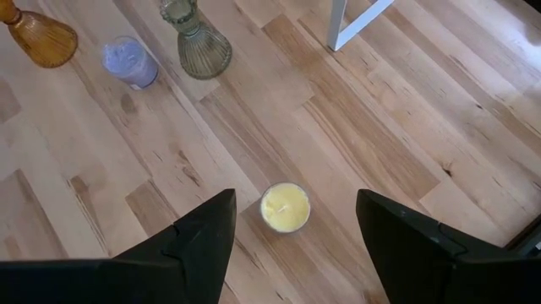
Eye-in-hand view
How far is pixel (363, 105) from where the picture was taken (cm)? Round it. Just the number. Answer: 33
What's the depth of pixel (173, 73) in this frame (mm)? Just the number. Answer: 359
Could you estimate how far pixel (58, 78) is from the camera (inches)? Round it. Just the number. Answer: 15
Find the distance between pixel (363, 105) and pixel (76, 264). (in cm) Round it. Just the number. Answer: 33
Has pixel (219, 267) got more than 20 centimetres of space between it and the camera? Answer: no
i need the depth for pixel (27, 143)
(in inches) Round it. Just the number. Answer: 14
